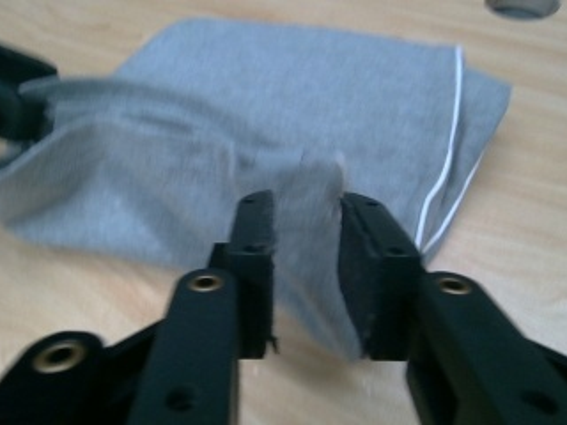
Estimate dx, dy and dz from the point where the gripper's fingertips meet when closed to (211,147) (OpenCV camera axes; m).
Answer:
(-0.035, -0.032, 0.039)

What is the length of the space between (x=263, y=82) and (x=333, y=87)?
0.04 m

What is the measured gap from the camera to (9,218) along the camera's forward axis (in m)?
0.18

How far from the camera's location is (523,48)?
0.849 ft

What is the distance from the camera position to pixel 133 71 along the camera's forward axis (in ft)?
0.78

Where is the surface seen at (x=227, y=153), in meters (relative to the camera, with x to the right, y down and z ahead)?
(-0.022, -0.023, 0.149)

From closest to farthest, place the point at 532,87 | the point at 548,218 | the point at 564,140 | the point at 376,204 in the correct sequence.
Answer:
the point at 376,204
the point at 548,218
the point at 564,140
the point at 532,87

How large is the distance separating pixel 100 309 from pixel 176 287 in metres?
0.14

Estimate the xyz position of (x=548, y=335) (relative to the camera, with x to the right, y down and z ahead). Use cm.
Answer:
(10.9, 5.1, 15.9)

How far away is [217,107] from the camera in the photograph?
199mm

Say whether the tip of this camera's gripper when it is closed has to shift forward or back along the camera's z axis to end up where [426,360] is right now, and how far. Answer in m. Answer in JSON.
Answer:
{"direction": "back", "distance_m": 0.041}

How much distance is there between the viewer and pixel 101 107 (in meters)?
0.18

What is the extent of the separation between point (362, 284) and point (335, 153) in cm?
11.5

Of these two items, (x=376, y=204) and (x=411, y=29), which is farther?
(x=411, y=29)

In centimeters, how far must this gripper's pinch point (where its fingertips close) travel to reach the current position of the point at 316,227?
2.8

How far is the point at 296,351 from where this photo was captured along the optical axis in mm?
166

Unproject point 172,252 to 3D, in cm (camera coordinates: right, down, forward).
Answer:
(-5.3, 1.9, 18.2)

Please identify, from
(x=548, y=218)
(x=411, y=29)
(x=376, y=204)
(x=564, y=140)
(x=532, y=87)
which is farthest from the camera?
(x=411, y=29)

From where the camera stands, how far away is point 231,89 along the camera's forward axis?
0.21m

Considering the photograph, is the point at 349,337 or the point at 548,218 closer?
the point at 349,337

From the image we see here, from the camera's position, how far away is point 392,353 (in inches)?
3.21

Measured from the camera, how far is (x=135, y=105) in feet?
0.60

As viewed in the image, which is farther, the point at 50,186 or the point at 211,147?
the point at 50,186

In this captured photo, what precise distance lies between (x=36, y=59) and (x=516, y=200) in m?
0.26

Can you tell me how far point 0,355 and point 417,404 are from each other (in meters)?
0.20

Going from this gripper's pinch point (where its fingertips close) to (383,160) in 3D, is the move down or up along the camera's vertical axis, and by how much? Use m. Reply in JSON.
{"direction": "up", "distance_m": 0.032}
